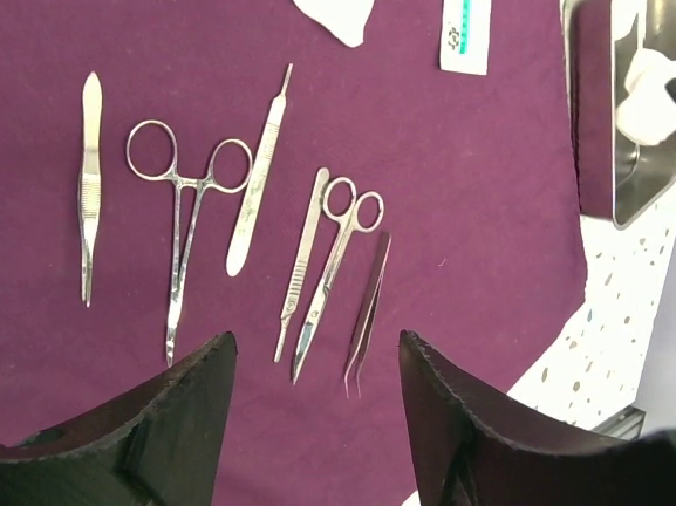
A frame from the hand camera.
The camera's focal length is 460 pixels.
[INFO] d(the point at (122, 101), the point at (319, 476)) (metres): 0.282
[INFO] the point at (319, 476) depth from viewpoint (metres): 0.338
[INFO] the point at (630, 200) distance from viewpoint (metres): 0.485
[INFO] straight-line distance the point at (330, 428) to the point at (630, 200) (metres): 0.400
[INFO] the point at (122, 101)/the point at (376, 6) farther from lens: point at (376, 6)
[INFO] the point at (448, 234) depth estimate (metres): 0.360
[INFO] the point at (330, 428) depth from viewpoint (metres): 0.333
